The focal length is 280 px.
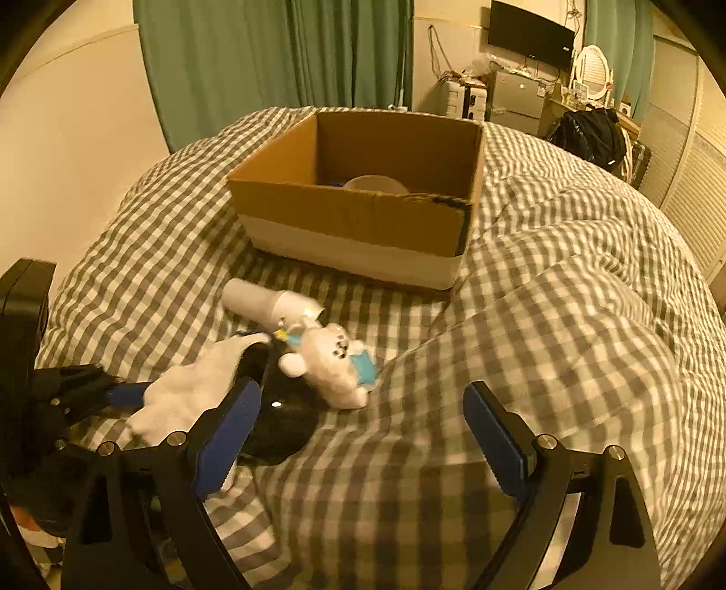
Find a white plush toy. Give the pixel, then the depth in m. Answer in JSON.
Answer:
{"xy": [331, 363], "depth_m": 0.176}

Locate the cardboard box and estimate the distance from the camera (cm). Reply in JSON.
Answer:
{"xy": [363, 213], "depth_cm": 19.4}

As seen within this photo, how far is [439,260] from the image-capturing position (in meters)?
0.207

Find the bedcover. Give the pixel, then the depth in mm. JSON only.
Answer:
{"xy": [545, 318], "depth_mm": 145}

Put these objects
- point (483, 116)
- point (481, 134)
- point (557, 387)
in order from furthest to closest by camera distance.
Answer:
1. point (483, 116)
2. point (481, 134)
3. point (557, 387)

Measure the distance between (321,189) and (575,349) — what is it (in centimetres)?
19.4

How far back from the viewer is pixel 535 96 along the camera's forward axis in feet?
4.068

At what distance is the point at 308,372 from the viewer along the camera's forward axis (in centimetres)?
17.4

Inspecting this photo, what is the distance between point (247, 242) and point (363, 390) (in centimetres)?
20.4

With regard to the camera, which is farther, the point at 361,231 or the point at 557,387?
the point at 361,231

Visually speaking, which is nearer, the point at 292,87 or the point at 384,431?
the point at 384,431

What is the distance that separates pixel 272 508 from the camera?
127 millimetres

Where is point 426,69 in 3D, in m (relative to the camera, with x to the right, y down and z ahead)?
(0.486, -1.782, 1.527)

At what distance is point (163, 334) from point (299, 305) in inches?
5.02

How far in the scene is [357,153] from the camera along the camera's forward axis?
1.110ft

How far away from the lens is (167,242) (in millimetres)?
235

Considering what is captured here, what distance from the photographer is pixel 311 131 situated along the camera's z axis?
0.313 meters

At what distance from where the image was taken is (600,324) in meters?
0.125

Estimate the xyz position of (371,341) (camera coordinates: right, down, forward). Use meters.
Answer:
(0.008, 0.033, 0.238)

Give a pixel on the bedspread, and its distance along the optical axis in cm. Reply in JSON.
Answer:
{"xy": [545, 341], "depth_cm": 13.2}

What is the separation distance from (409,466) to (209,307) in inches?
8.75
